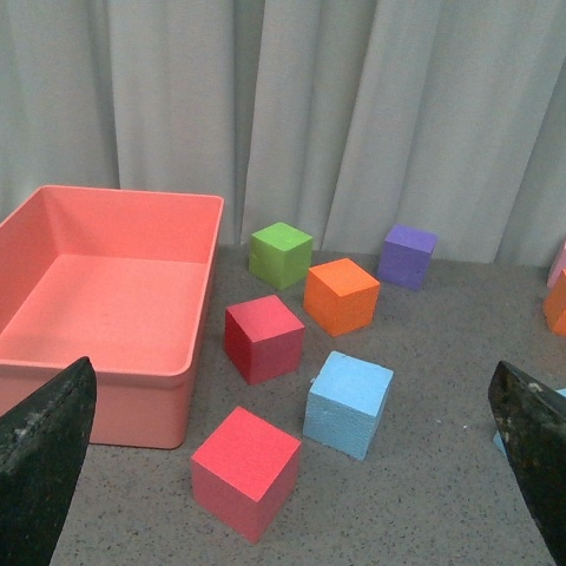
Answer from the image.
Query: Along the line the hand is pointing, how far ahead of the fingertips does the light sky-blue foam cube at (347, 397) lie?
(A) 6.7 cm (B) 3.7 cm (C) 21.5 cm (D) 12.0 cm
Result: C
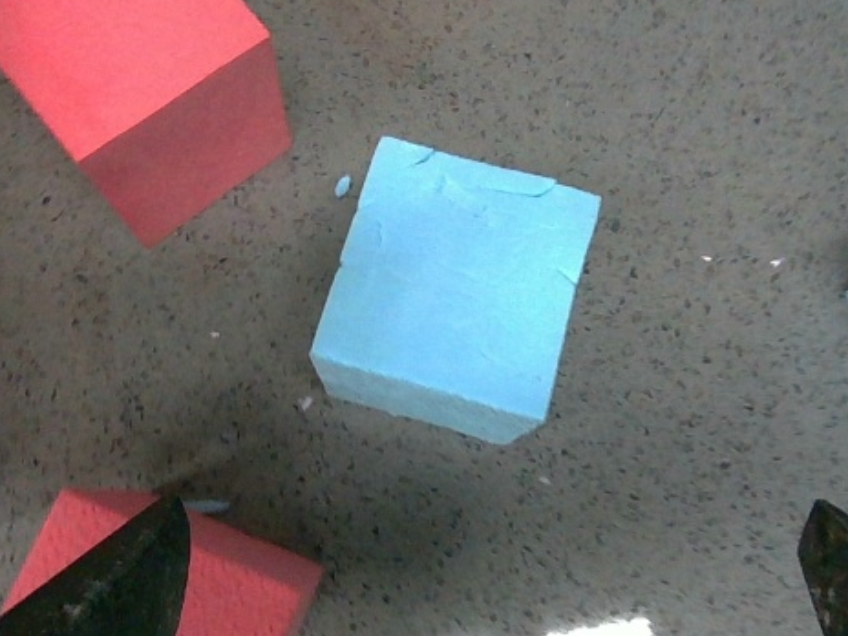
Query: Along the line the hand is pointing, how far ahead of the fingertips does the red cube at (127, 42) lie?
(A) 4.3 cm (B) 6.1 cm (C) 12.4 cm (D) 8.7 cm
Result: C
